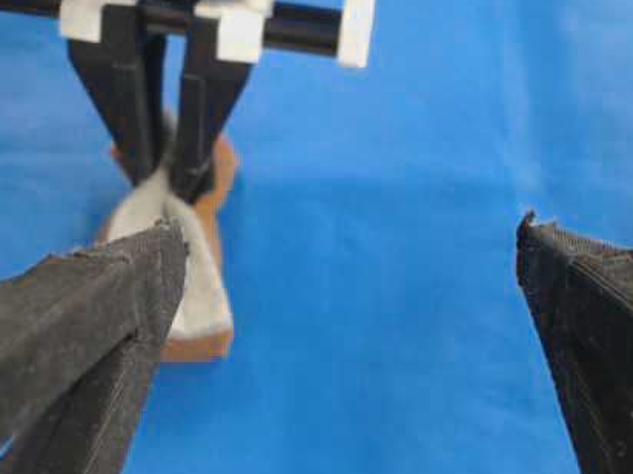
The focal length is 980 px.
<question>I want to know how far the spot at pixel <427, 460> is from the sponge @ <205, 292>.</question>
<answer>10.4 cm.</answer>
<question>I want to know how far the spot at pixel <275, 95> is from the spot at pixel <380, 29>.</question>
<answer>6.4 cm.</answer>
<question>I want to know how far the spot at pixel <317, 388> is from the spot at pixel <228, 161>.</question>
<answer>10.9 cm.</answer>
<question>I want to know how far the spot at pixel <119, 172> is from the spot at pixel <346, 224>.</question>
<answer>10.5 cm.</answer>
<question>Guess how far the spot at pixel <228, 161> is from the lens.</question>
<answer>42.5 cm.</answer>
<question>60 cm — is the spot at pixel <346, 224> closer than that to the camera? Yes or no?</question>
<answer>Yes.</answer>
